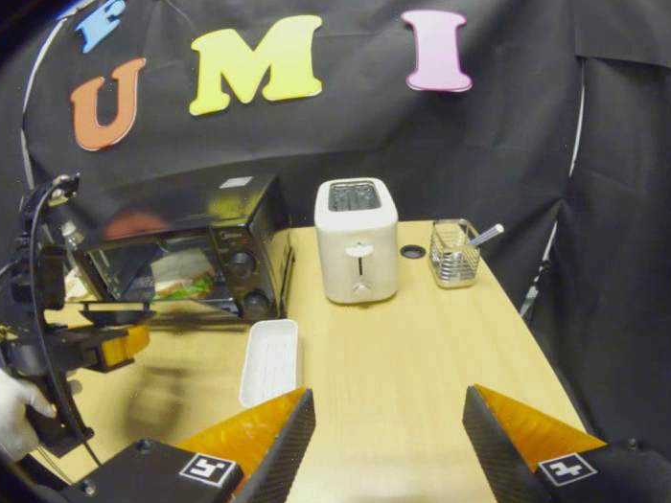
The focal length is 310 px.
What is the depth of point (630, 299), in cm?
58.3
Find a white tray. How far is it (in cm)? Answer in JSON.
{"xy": [271, 361], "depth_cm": 39.2}
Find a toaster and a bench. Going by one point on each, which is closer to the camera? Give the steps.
Toaster: pixel (356, 239), depth ≈ 43.7 cm
Bench: pixel (384, 402), depth ≈ 35.3 cm
Comparison: 35.3 < 43.7
Closer to the camera: bench
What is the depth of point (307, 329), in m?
0.465
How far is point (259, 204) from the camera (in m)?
0.415
